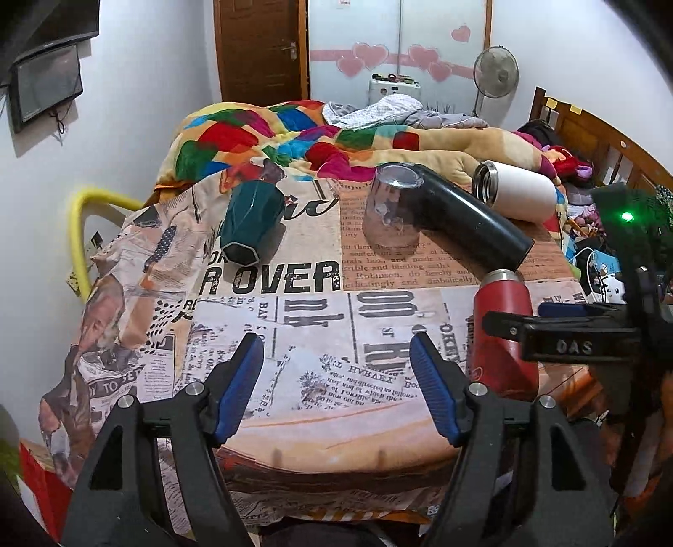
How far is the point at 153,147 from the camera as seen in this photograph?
1.260 metres

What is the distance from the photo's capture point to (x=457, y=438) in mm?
59

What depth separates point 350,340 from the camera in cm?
23.1

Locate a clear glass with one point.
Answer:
(393,211)

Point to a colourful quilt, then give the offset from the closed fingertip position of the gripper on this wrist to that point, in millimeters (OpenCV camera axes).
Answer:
(295, 135), offset (-147, -507, 675)

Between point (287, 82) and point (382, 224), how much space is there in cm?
261.6

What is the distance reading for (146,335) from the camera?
1.033ft

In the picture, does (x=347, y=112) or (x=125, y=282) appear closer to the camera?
(x=125, y=282)

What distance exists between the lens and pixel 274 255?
12.02 inches

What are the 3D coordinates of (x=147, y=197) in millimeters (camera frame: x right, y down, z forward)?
(-1204, -466, 1271)

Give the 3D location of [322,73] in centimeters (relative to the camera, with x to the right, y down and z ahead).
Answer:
(-11.4, -155.5, 160.0)

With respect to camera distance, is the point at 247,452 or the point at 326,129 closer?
the point at 247,452

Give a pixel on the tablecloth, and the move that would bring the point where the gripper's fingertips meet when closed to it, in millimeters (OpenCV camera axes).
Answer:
(295, 337), offset (-39, 27, 104)

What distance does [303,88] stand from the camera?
1.653 m

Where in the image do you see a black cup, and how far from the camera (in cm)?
(475, 219), 26.1 cm

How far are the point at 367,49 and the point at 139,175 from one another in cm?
186.1

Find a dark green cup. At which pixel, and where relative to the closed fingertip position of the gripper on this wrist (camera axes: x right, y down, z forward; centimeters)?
[248, 223], offset (-9.4, -8.5, 13.2)

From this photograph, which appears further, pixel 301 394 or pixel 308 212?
pixel 308 212

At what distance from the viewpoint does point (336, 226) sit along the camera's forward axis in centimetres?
33.2

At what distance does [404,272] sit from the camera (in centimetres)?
28.1

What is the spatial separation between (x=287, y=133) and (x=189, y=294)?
67.2 centimetres

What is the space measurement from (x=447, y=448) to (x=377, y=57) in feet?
7.446

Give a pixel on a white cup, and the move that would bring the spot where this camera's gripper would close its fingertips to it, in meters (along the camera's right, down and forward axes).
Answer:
(517, 196), offset (0.261, -0.142, 0.165)
